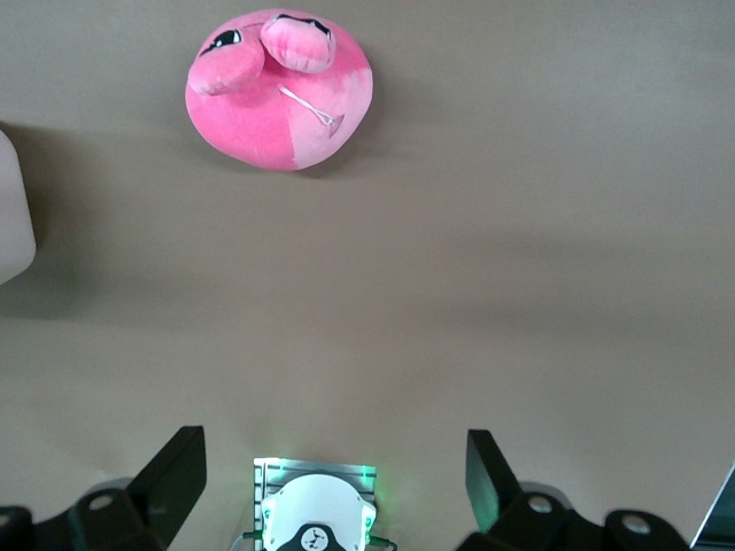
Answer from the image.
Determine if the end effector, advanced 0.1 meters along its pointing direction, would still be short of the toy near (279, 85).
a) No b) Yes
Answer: b
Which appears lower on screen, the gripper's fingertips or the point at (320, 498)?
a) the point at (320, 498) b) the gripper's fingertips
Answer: a
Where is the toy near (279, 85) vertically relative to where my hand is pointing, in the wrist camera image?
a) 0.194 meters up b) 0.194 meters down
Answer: a
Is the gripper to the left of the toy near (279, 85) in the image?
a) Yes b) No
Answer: b
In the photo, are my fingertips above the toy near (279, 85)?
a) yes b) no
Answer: b
